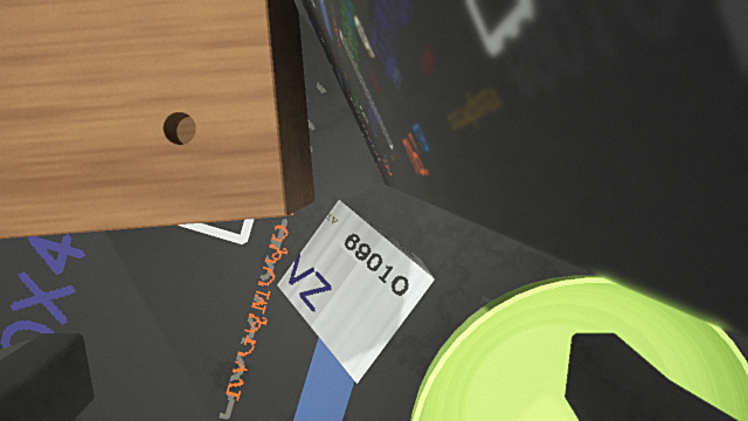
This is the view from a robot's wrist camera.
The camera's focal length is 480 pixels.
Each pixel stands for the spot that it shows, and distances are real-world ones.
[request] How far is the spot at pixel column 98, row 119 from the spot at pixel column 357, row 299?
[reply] 4 in
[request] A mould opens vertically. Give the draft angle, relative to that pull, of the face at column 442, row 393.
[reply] 52°
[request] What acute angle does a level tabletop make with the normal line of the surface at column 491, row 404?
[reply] 90°
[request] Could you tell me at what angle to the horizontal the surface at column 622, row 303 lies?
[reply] 45°
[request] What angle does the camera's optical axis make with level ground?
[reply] 86°
